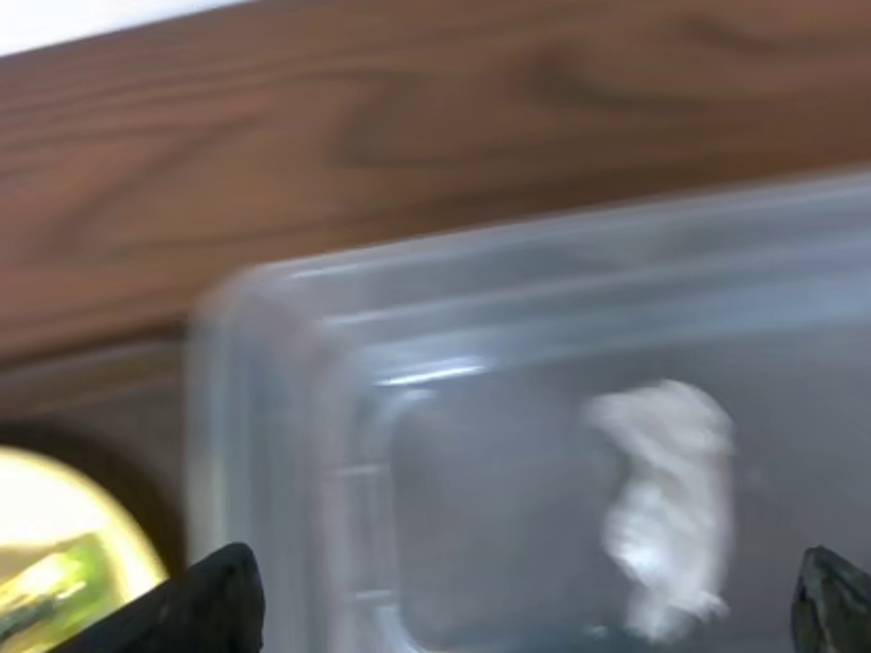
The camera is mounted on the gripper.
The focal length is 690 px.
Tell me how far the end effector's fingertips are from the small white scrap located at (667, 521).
It's 6.6 inches.
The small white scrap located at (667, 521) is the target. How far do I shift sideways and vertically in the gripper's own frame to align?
It's 2.1 inches right and 3.5 inches down.
